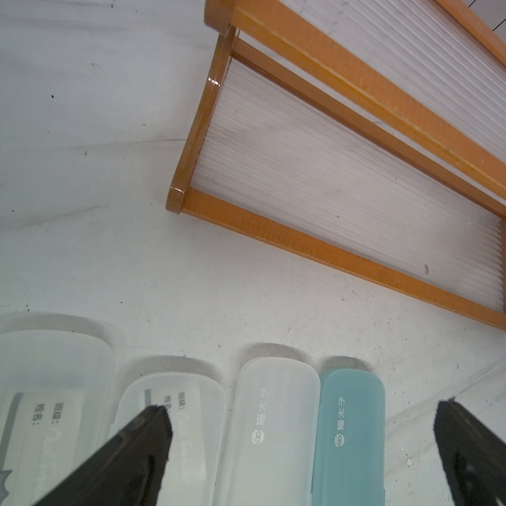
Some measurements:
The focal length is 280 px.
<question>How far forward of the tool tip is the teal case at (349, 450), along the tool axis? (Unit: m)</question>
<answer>0.094 m.</answer>
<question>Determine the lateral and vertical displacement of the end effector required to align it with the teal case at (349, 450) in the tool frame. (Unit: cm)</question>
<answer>5.2 cm right / 18.1 cm down.</answer>
